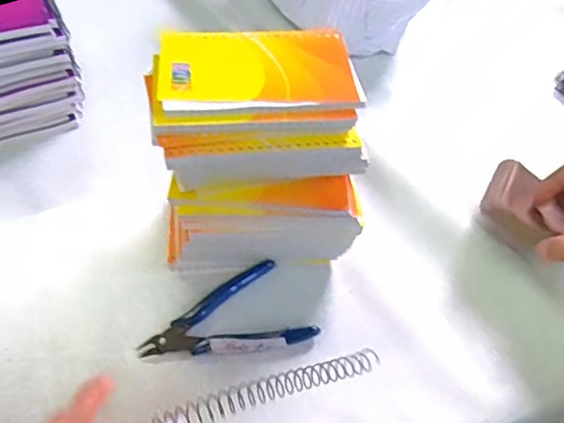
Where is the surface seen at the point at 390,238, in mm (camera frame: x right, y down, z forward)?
(93, 23, 483)

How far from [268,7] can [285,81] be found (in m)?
0.351

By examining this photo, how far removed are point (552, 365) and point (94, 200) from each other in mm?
382

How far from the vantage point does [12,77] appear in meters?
0.472

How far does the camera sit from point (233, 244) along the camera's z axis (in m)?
0.417

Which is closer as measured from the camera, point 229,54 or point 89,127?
point 229,54

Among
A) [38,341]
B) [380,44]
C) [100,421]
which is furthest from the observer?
[380,44]

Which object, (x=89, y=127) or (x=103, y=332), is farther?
(x=89, y=127)

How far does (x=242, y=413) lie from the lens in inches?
14.67

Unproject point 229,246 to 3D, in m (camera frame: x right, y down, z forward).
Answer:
(-0.040, 0.026, 0.418)

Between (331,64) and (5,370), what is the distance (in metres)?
0.307

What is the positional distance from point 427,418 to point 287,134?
0.213m

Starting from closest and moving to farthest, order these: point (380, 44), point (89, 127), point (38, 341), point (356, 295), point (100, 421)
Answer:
point (100, 421)
point (38, 341)
point (356, 295)
point (89, 127)
point (380, 44)

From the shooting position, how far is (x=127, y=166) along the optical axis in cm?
49.7

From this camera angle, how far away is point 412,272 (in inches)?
18.03

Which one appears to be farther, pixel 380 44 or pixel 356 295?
pixel 380 44

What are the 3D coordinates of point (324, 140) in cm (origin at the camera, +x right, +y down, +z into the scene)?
(2.8, -4.7, 37.3)

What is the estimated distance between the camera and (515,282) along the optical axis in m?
0.459

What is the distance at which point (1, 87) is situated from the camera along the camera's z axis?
0.473 meters

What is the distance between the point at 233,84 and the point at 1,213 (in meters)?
0.238

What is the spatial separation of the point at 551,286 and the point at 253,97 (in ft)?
0.946

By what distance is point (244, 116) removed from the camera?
354 millimetres

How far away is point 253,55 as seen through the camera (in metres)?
0.389
